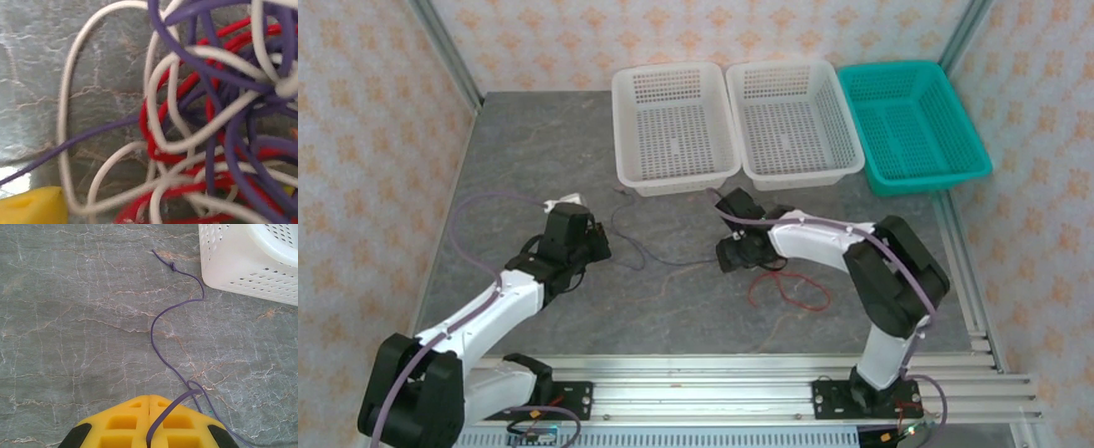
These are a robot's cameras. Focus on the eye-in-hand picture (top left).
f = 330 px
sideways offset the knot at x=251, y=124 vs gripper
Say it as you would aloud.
right by two centimetres
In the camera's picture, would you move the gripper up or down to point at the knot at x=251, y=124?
up
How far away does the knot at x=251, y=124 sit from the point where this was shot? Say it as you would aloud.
seven centimetres
